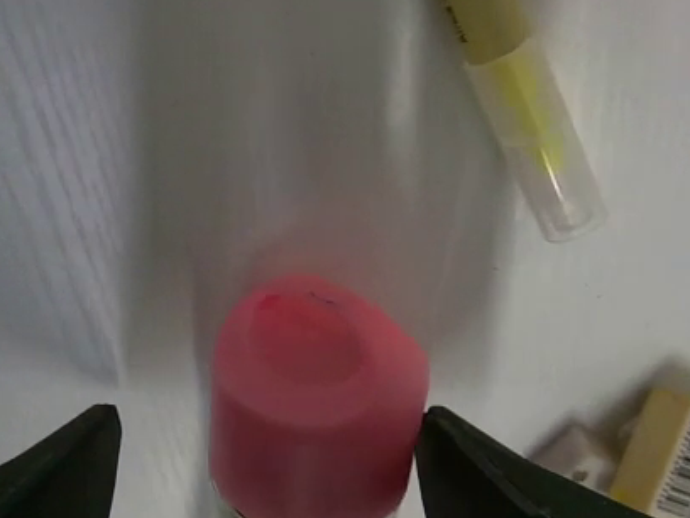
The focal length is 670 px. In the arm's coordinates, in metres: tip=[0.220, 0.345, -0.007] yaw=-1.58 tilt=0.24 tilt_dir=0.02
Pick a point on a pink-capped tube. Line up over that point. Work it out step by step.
Pink-capped tube: at (315, 393)
Going straight down, the gripper lands at: (265, 414)
Offset right in the image ≈ 0.009 m
Offset up in the image ≈ 0.026 m
Image right, in the arm's axes = (cos(yaw), sin(yaw)) = (cos(-1.58), sin(-1.58)) = (-0.009, -1.000)
Image up, in the arm's axes = (-sin(yaw), cos(yaw)) = (1.000, -0.009)
Move = offset right × image right + offset up × image up = 0.009 × (-0.009, -1.000) + 0.026 × (1.000, -0.009) = (0.026, -0.009) m
New position = tip + move = (0.220, 0.345) + (0.026, -0.009) = (0.246, 0.336) m
Length of the move = √(0.026² + (-0.009)²) = 0.028 m
Lined up before moving (within 0.02 m)? 0.028 ≥ 0.02, so no
